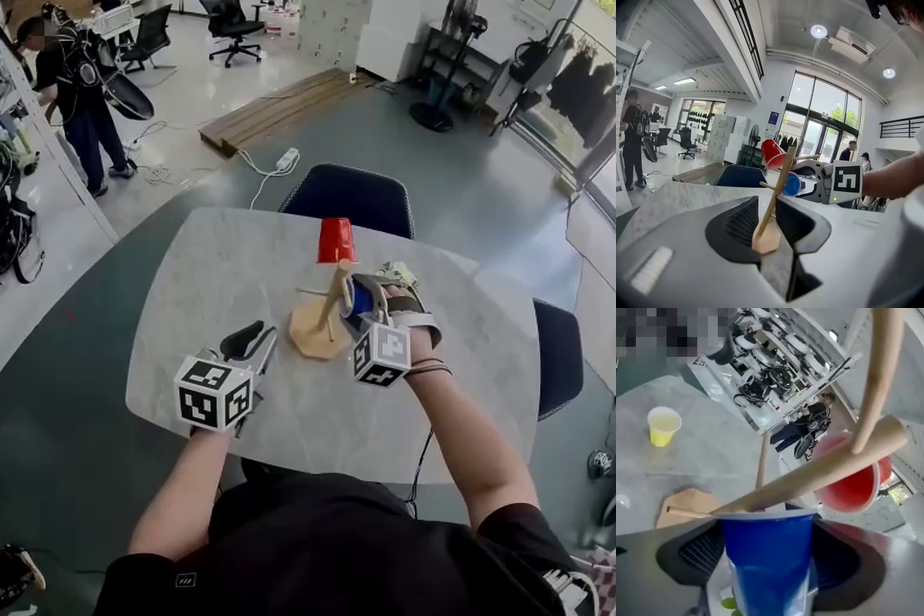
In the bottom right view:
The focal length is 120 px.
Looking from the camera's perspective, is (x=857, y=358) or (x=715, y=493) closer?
(x=715, y=493)

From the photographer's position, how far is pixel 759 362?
114.9 centimetres

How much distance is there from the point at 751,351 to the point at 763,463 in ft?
5.265

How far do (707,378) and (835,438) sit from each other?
8.473ft

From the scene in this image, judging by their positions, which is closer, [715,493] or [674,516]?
[674,516]

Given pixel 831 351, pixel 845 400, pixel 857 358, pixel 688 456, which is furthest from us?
pixel 845 400

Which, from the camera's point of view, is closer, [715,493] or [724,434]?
[715,493]

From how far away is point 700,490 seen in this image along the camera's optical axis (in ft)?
0.925

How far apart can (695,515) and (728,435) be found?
36.1cm

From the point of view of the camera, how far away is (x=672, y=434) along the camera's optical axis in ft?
0.740

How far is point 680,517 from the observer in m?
0.210

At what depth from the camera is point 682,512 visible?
4.80 inches

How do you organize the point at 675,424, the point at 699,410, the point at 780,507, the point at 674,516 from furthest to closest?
1. the point at 780,507
2. the point at 699,410
3. the point at 675,424
4. the point at 674,516

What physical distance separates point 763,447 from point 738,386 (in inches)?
67.58

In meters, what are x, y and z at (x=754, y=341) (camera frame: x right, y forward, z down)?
(-0.190, 1.178, -1.517)

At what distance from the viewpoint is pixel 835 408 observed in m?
4.708

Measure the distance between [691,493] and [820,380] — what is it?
1.377 meters

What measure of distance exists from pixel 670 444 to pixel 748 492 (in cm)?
27.1

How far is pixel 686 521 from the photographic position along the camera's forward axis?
0.215m

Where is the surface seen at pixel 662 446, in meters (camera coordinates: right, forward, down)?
(-0.266, 0.250, -0.036)

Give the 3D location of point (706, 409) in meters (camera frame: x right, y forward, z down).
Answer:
(-0.246, 0.427, -0.203)

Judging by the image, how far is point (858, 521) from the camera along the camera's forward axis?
2427 millimetres

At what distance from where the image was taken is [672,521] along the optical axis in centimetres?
19.4
